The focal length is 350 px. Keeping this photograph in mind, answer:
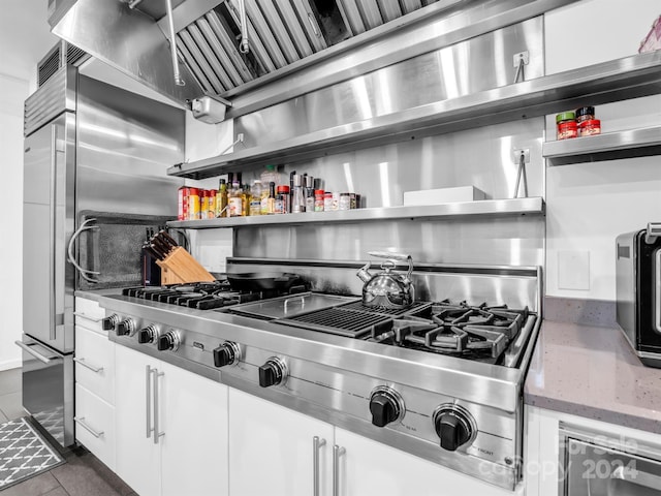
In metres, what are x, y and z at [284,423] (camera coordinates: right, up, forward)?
(-0.13, -0.49, 0.98)

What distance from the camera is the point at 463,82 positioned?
142 centimetres

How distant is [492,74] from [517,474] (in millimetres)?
1340

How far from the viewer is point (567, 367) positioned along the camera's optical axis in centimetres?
77

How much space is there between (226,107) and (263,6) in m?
0.62

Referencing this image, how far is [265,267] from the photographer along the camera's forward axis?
201 cm

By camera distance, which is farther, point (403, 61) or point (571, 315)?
point (403, 61)

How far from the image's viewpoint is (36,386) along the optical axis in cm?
222

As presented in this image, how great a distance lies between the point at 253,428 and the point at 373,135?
1.20m

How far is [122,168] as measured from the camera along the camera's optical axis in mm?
2205

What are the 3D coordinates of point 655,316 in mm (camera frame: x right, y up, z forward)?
(711, -150, 758)

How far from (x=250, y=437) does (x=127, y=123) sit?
2099mm

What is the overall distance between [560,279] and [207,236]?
200 centimetres

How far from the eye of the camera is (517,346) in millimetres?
848

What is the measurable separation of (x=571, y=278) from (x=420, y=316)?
1.80 feet

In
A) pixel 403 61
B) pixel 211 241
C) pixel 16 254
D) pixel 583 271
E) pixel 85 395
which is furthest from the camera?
pixel 16 254

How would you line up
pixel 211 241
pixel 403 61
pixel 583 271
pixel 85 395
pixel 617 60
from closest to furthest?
pixel 617 60
pixel 583 271
pixel 403 61
pixel 85 395
pixel 211 241

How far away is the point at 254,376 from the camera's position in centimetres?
103

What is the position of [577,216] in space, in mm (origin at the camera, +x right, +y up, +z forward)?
(859, 109, 1202)

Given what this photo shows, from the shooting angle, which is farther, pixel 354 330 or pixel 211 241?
pixel 211 241

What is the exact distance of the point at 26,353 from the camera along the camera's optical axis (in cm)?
241

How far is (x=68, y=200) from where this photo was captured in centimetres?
197

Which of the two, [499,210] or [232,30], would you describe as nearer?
[499,210]
